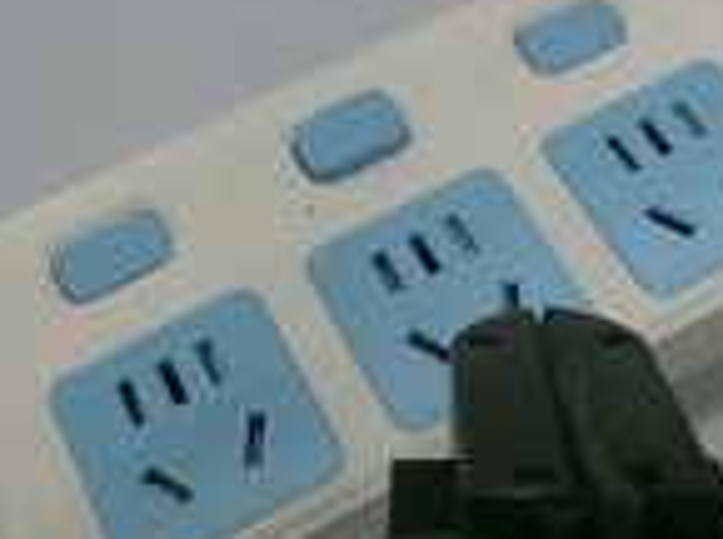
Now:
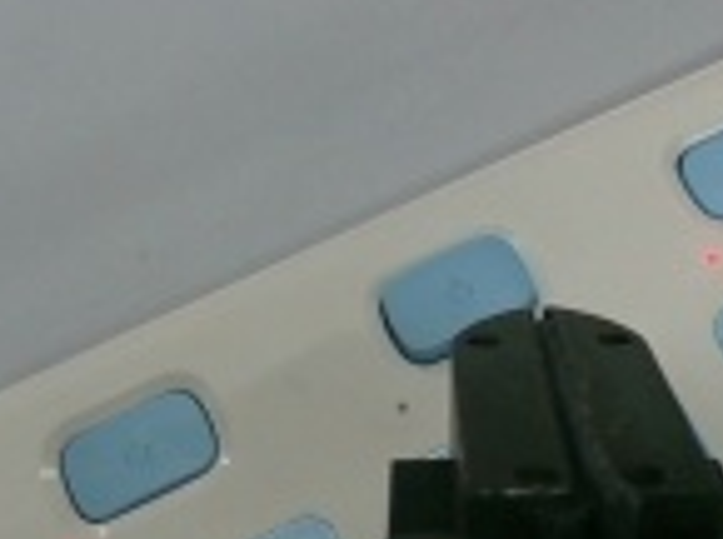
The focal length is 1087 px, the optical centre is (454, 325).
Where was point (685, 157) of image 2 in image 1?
[522, 32]
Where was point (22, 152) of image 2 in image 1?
[12, 80]
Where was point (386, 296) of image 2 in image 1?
[296, 136]
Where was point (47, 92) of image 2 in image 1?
[30, 34]
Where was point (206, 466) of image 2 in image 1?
[164, 260]
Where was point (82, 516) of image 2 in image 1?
[69, 299]
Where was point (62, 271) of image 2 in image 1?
[47, 167]
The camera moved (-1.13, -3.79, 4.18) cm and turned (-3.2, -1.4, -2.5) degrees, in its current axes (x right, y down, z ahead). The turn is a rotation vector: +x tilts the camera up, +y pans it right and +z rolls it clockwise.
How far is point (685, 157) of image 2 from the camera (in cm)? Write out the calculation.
Same point in image 1: (522, 32)
Lens distortion: small
Without the rotation = (522, 32) rotated by (3.2, 1.4, 2.5) degrees = (564, -31)
Parallax in y = -31 − 157 = -188 px
Pixels from centre = -31 − 325 = -356 px
Depth = (focal length × move down − pixels from centre × move ahead) ÷ parallax = (1087 × (-3.79) − (-356) × 4.18) ÷ (-188) = (-4119.73 − (-1488.08)) ÷ (-188) = -2631.65 ÷ (-188) = 14.0 cm
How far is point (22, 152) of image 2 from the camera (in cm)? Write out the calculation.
Same point in image 1: (12, 80)
Lens distortion: small
Without the rotation = (12, 80) rotated by (3.2, 1.4, 2.5) degrees = (49, -1)
Parallax in y = -1 − 152 = -153 px
Pixels from centre = -1 − 325 = -326 px
Depth = (focal length × move down − pixels from centre × move ahead) ÷ parallax = (1087 × (-3.79) − (-326) × 4.18) ÷ (-153) = (-4119.73 − (-1362.68)) ÷ (-153) = -2757.05 ÷ (-153) = 18.0 cm
